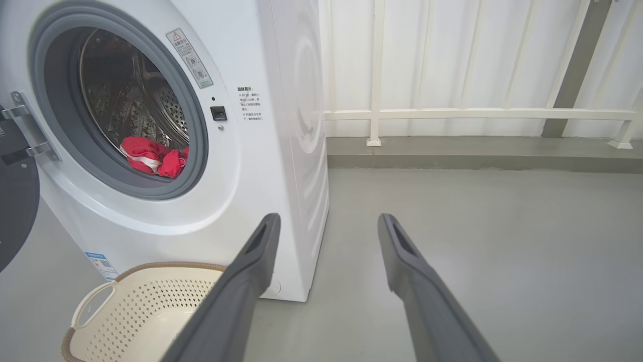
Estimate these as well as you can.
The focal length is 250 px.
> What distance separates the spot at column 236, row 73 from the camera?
13.4 in
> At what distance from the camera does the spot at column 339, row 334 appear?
22.2 in
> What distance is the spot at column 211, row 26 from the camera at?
12.3 in
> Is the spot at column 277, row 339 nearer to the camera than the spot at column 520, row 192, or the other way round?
the spot at column 277, row 339
